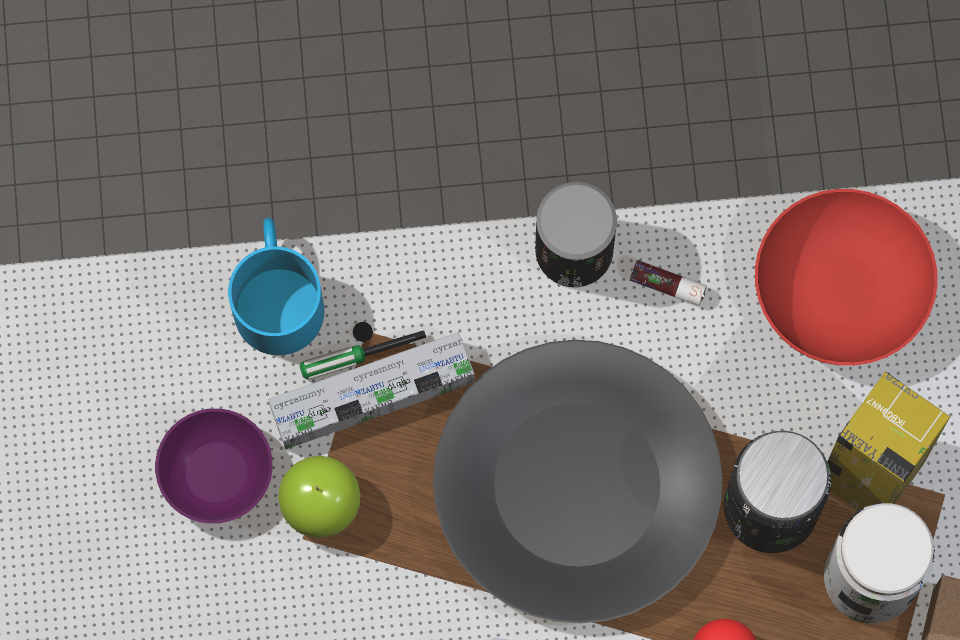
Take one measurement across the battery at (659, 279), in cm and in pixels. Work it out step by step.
Real size ~ 7.0 cm
Opposite edges: (633, 270), (703, 295)
Size in pixels = sqrt((703 - 633)**2 + (295 - 270)**2) = 74 px
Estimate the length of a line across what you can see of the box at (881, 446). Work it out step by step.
Real size ~ 7.7 cm
Opposite edges: (847, 423), (917, 472)
Size in pixels = sqrt((917 - 847)**2 + (472 - 423)**2) = 85 px
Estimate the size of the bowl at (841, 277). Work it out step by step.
Real size ~ 16.9 cm
Opposite edges: (755, 277), (936, 277)
Size in pixels = 936 - 755 = 181 px
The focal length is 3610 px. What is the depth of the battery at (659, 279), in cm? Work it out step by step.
Distance = focal length * real size / size in pixels = 3610 * 7.0 / 74 = 341.5 cm
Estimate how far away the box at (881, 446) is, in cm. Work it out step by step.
Distance = focal length * real size / size in pixels = 3610 * 7.7 / 85 = 327.0 cm
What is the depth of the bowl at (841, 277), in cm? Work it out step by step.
Distance = focal length * real size / size in pixels = 3610 * 16.9 / 181 = 337.1 cm
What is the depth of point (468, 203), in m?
4.292
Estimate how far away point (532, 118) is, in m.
4.317
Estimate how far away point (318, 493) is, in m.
3.298
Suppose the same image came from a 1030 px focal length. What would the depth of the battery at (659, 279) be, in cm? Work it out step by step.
Distance = focal length * real size / size in pixels = 1030 * 7.0 / 74 = 97.4 cm
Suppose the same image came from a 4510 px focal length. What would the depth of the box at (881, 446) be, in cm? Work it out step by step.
Distance = focal length * real size / size in pixels = 4510 * 7.7 / 85 = 408.6 cm
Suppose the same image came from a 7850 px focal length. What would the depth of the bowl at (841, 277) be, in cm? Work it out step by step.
Distance = focal length * real size / size in pixels = 7850 * 16.9 / 181 = 733.0 cm
